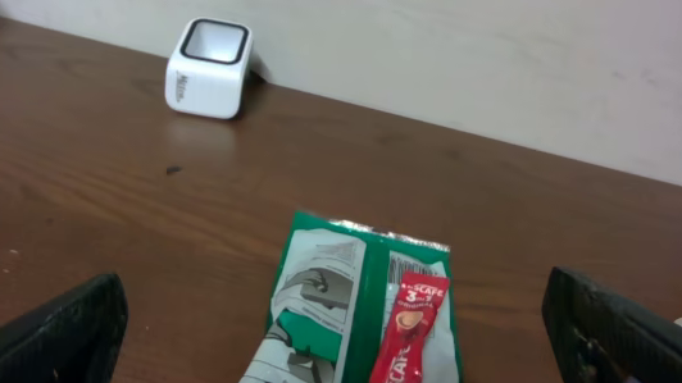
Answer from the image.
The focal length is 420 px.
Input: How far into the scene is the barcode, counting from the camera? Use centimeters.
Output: approx. 32.4 centimeters
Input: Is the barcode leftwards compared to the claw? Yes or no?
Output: no
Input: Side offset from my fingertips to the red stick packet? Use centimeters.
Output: 3.9 centimeters to the right
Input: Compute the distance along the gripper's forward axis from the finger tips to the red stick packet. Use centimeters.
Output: approx. 8.9 centimeters
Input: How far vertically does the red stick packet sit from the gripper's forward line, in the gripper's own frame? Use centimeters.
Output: 13.4 centimeters down
